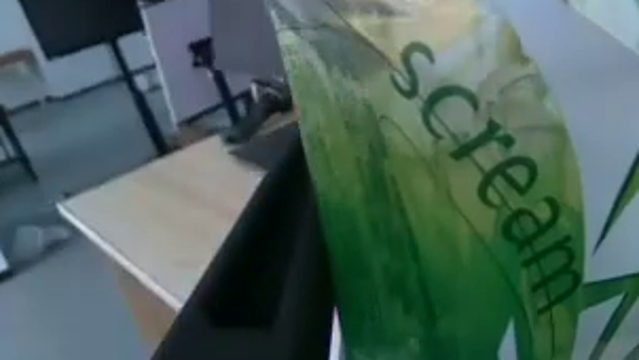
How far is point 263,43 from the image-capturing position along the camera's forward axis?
3.379 ft

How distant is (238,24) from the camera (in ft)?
3.555

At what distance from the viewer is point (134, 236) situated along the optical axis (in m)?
0.964

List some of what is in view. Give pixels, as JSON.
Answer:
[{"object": "bottle", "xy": [517, 191]}]

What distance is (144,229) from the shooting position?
0.965 meters
